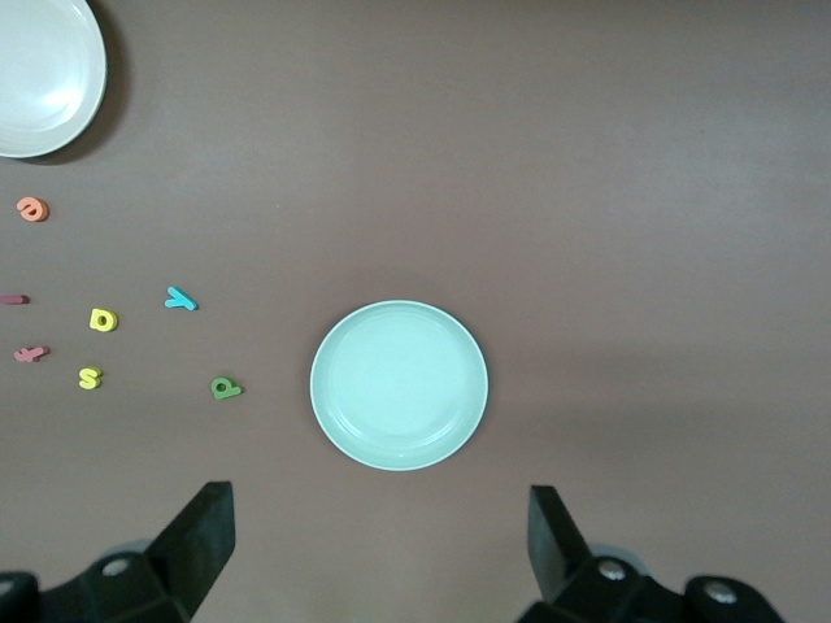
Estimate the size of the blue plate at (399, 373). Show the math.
Actual span: about 19.8 cm
Opposite edges: (310, 386), (487, 386)
Span in pixels = 487 - 310 = 177 px
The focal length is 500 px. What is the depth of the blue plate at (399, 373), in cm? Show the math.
Distance from the camera = focal length * actual span / span in pixels = 500 * 19.8 / 177 = 55.9 cm
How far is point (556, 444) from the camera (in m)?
0.601
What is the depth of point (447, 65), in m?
0.530
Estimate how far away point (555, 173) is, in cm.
55.0
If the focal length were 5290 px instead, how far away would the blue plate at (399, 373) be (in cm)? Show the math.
Distance from the camera = focal length * actual span / span in pixels = 5290 * 19.8 / 177 = 591.8 cm
